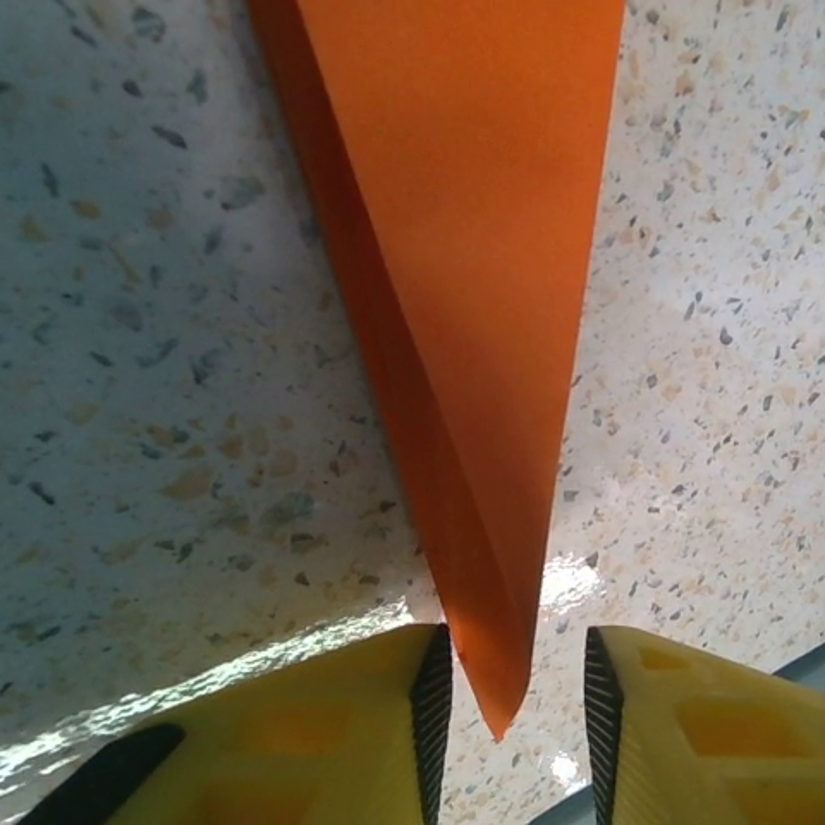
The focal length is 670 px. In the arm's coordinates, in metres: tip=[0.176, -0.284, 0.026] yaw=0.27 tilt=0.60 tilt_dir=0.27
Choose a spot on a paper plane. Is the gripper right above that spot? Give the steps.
Paper plane: pixel (475, 258)
Spot straight below the gripper: (500, 637)
Gap right in the picture ~ 0.001 m
Gap up in the picture ~ 0.054 m
Picture right, in the arm's axes = (cos(yaw), sin(yaw)) = (cos(0.27), sin(0.27)) = (0.964, 0.267)
Picture up, in the arm's axes = (-sin(yaw), cos(yaw)) = (-0.267, 0.964)
Move = gap right * picture right + gap up * picture up = 0.001 * (0.964, 0.267) + 0.054 * (-0.267, 0.964) = (-0.013, 0.052) m
Target = tip + move = (0.176, -0.284) + (-0.013, 0.052) = (0.163, -0.232) m
Length of the move = sqrt((-0.013)**2 + 0.052**2) = 0.054 m
Lined up (within 0.02 m)? 0.054 >= 0.02, so no
